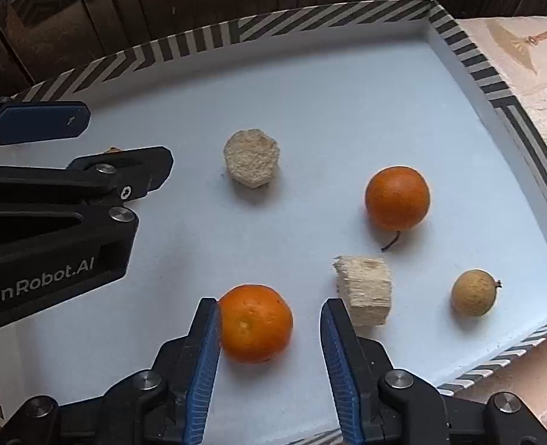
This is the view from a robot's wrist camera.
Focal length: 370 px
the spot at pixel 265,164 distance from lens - 17.7 centimetres
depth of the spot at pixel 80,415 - 6.7 centimetres
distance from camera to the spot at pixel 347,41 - 23.3 centimetres
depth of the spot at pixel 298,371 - 15.8 centimetres
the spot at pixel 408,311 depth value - 16.7 centimetres
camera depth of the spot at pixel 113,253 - 8.9 centimetres
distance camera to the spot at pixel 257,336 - 14.1 centimetres
